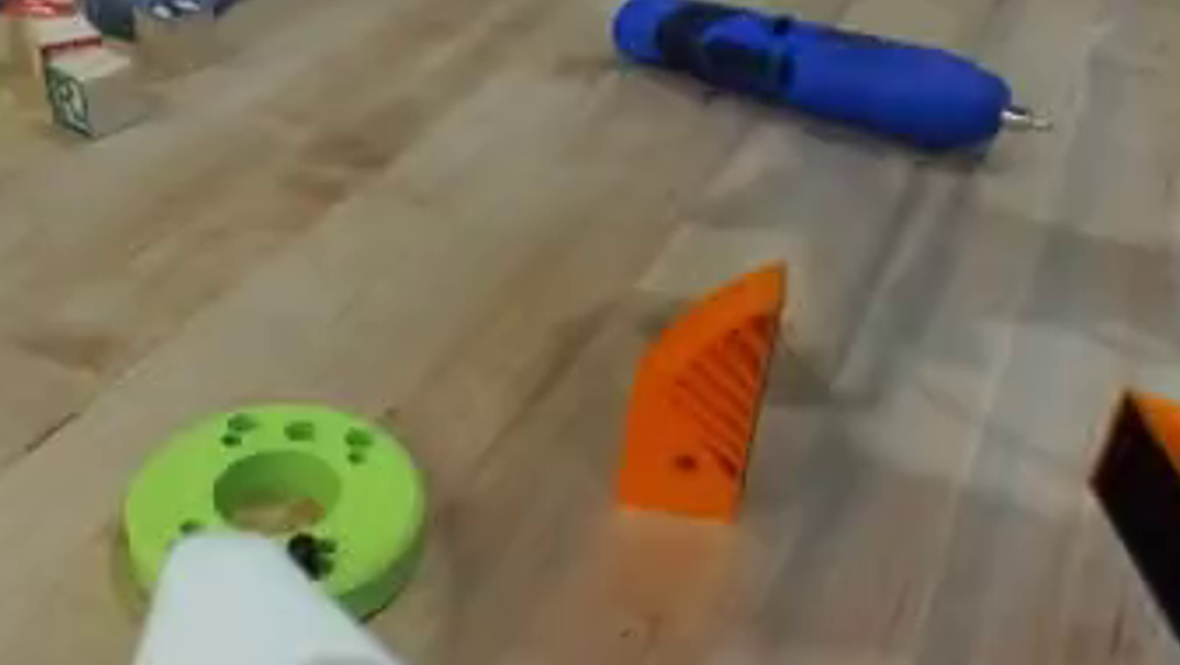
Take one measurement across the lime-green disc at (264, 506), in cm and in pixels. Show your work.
Physical size ≈ 8.8 cm
Opposite edges: (128, 498), (425, 517)
Apparent size = √((425 - 128)² + (517 - 498)²) = 298 px
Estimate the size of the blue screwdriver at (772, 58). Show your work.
Physical size ≈ 23.3 cm
Opposite edges: (614, 19), (1045, 127)
Apparent size = √((1045 - 614)² + (127 - 19)²) = 444 px
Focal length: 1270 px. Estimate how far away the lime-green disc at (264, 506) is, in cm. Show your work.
Depth = focal length × physical size / apparent size = 1270 × 8.8 / 298 = 37.5 cm
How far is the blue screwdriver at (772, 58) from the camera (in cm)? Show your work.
Depth = focal length × physical size / apparent size = 1270 × 23.3 / 444 = 66.6 cm
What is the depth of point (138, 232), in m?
0.53
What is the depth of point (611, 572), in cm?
39.3
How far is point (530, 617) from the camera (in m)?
0.38
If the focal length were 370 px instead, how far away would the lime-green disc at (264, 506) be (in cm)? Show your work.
Depth = focal length × physical size / apparent size = 370 × 8.8 / 298 = 10.9 cm
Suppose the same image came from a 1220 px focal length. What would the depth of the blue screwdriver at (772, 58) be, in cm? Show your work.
Depth = focal length × physical size / apparent size = 1220 × 23.3 / 444 = 64.0 cm
